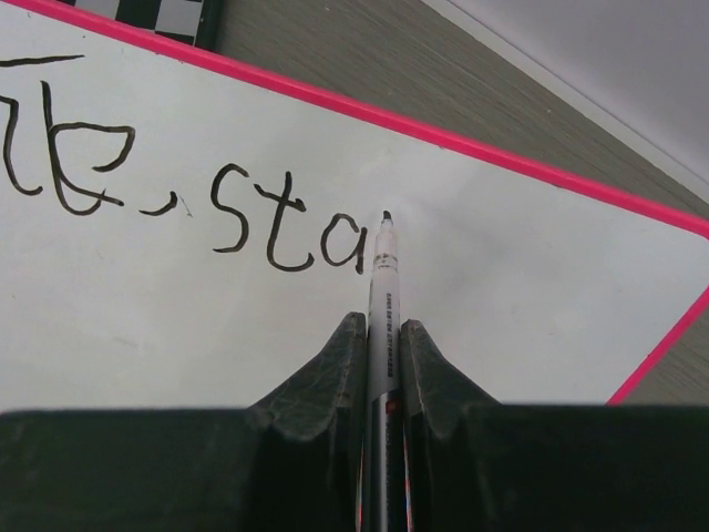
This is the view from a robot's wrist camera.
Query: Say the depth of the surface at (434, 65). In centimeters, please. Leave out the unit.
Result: 46.8
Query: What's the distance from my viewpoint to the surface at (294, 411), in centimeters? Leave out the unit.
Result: 8.0
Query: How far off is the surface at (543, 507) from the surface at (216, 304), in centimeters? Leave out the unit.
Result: 24.1
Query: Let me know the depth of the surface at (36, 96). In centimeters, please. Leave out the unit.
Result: 21.0
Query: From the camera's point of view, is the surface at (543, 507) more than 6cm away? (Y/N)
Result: N
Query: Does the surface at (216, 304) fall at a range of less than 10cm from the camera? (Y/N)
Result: N
